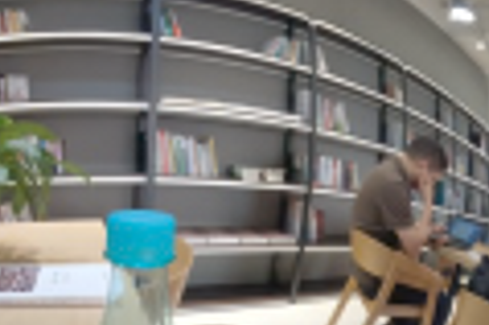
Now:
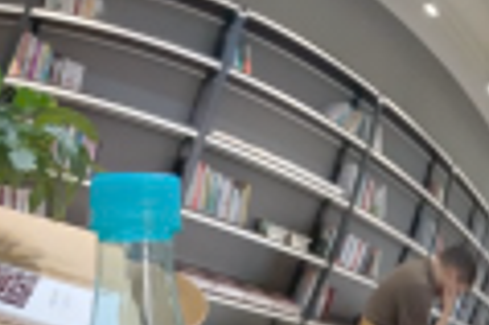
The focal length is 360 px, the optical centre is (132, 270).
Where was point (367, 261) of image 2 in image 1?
[346, 176]
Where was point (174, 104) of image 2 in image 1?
[119, 85]
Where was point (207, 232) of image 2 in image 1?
[185, 192]
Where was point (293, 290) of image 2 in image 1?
[283, 221]
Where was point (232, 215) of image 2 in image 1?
[204, 170]
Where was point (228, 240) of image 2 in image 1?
[207, 194]
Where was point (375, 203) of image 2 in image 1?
[337, 120]
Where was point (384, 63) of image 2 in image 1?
out of view
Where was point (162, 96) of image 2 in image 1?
[106, 81]
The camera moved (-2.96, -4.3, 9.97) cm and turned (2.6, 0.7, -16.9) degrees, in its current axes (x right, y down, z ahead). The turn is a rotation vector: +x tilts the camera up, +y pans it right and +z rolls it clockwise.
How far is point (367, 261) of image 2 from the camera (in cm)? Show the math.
In image 1: (346, 176)
Lens distortion: too large to triangulate
Depth by eye ≈ 226.6 cm
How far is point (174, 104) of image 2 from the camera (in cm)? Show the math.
In image 1: (119, 85)
Lens distortion: too large to triangulate
Depth by eye ≈ 196.5 cm
